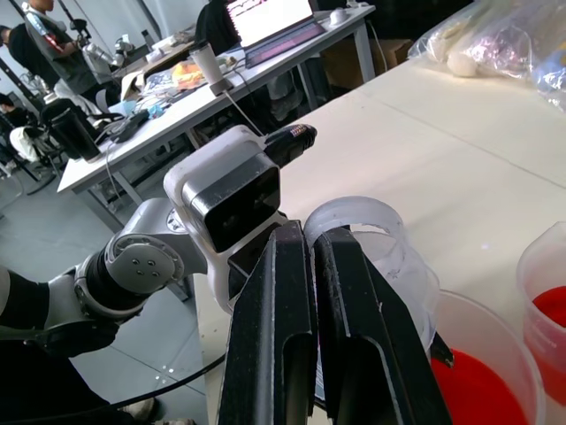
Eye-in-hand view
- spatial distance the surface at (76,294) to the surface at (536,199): 42.8 cm.
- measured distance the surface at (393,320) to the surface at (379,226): 4.3 cm.
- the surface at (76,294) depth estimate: 29.2 cm.
